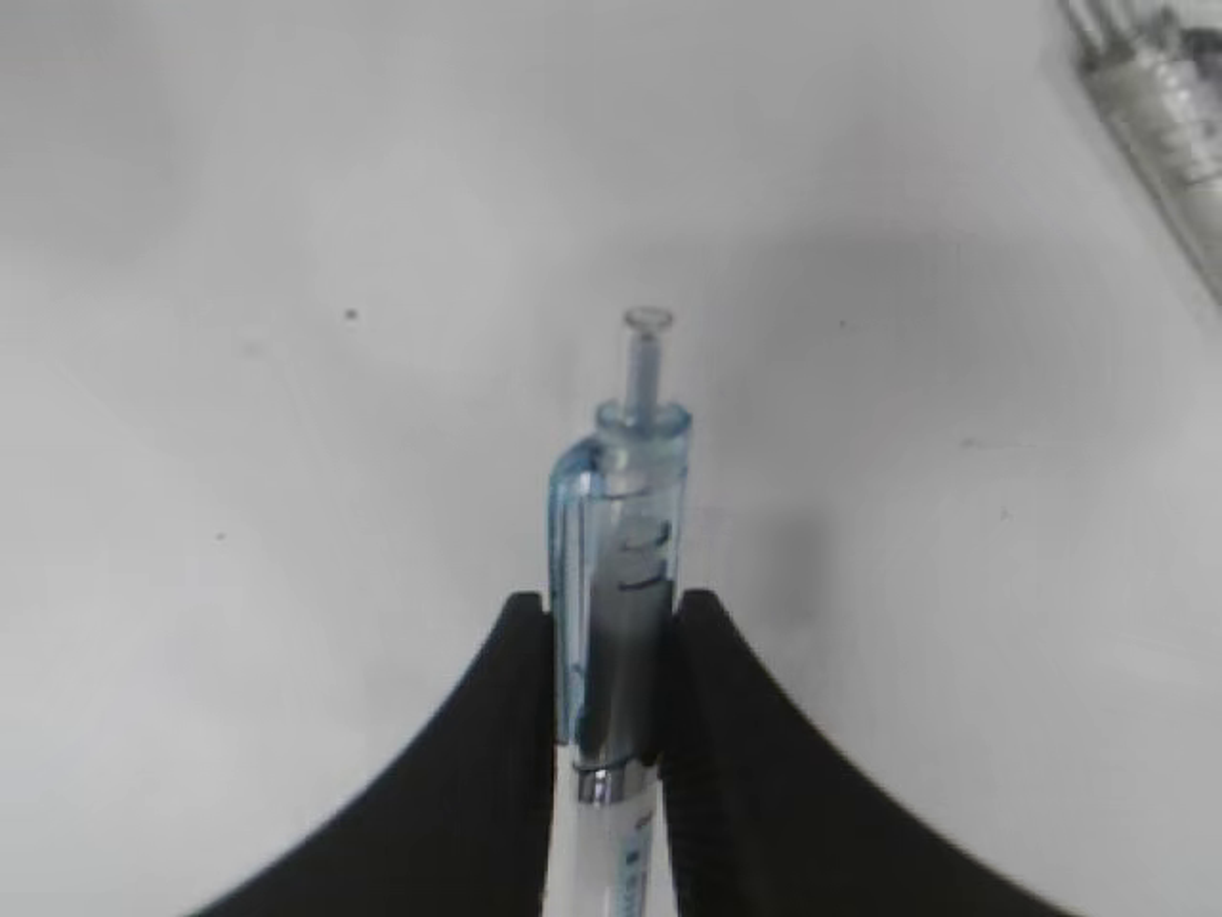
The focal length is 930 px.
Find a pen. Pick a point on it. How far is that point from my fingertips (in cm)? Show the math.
Where the fingertips would meet: at (605, 618), depth ≈ 12.1 cm
Pen: at (617, 486), depth ≈ 10.5 cm
Ahead = object depth - fingertip depth = 10.5 - 12.1 = -1.6 cm
Right of the fingertips ≈ 0.2 cm
Down from the fingertips ≈ -1.8 cm
Total distance = sqrt(ahead^2 + right^2 + down^2) = sqrt((-1.6)^2 + 0.2^2 + (-1.8)^2) = 2.4 cm
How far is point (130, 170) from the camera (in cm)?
12.7
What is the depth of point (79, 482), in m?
0.15
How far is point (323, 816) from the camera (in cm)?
17.1
